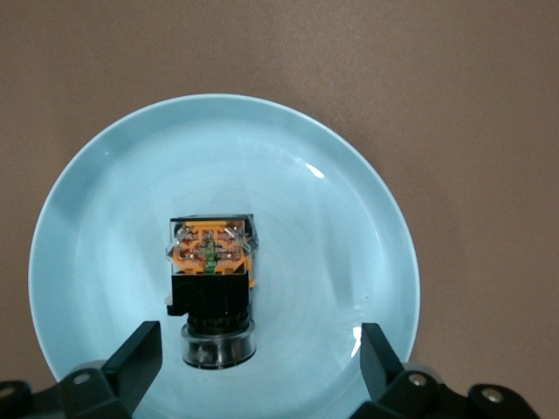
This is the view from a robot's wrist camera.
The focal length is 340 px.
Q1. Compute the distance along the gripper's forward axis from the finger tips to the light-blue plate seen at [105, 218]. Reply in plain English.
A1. The remaining forward travel before the fingers are even with the light-blue plate seen at [105, 218] is 1.7 centimeters.

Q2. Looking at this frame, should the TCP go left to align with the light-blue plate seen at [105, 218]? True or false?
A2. true

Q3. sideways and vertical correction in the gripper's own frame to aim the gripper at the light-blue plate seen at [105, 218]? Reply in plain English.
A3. In the gripper frame, pointing the fingers straight at the light-blue plate seen at [105, 218] calls for a shift of 8.2 centimeters left and 5.8 centimeters up.

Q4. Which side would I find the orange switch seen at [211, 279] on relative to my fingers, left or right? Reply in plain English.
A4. Horizontally, the orange switch seen at [211, 279] is offset from the gripper to the left.

